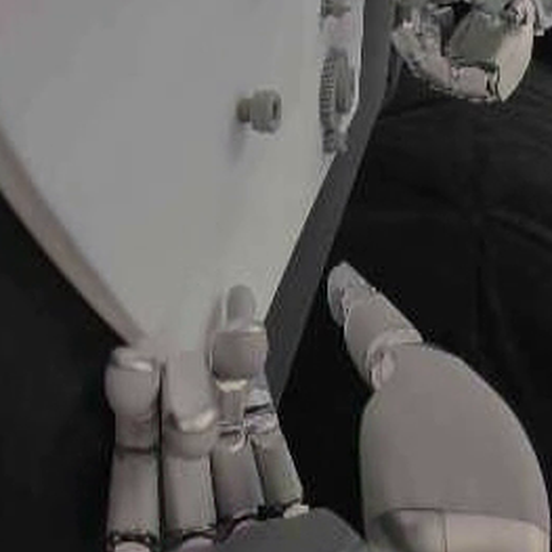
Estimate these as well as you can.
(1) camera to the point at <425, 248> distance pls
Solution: approximately 78.1 cm
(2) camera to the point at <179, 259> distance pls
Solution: approximately 11.3 cm
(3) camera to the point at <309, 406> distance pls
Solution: approximately 61.2 cm
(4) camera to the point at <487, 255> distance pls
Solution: approximately 72.3 cm
